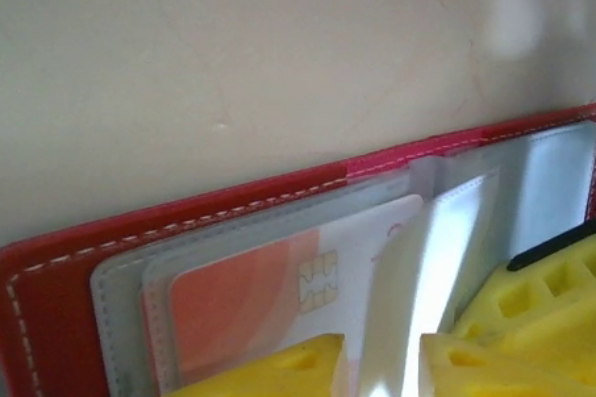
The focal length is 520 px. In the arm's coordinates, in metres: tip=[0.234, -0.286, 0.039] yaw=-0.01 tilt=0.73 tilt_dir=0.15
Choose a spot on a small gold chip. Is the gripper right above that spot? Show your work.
Small gold chip: at (317, 283)
Going straight down, the gripper lands at: (328, 318)
Error right in the image ≈ -0.002 m
Error up in the image ≈ 0.009 m
Image right, in the arm's axes = (cos(yaw), sin(yaw)) = (cos(-0.01), sin(-0.01)) = (1.000, -0.010)
Image up, in the arm's axes = (-sin(yaw), cos(yaw)) = (0.010, 1.000)
Move = error right × image right + error up × image up = -0.002 × (1.000, -0.010) + 0.009 × (0.010, 1.000) = (-0.002, 0.009) m
New position = tip + move = (0.234, -0.286) + (-0.002, 0.009) = (0.232, -0.277) m
Length of the move = √((-0.002)² + 0.009²) = 0.009 m
Lined up (within 0.02 m)? 0.009 < 0.02, so yes
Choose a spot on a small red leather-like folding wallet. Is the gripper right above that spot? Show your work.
Small red leather-like folding wallet: at (45, 306)
Going straight down, the gripper lands at: (328, 318)
Error right in the image ≈ -0.046 m
Error up in the image ≈ 0.023 m
Image right, in the arm's axes = (cos(yaw), sin(yaw)) = (cos(-0.01), sin(-0.01)) = (1.000, -0.010)
Image up, in the arm's axes = (-sin(yaw), cos(yaw)) = (0.010, 1.000)
Move = error right × image right + error up × image up = -0.046 × (1.000, -0.010) + 0.023 × (0.010, 1.000) = (-0.046, 0.023) m
New position = tip + move = (0.234, -0.286) + (-0.046, 0.023) = (0.188, -0.263) m
Length of the move = √((-0.046)² + 0.023²) = 0.051 m
Lined up (within 0.02 m)? 0.051 ≥ 0.02, so no
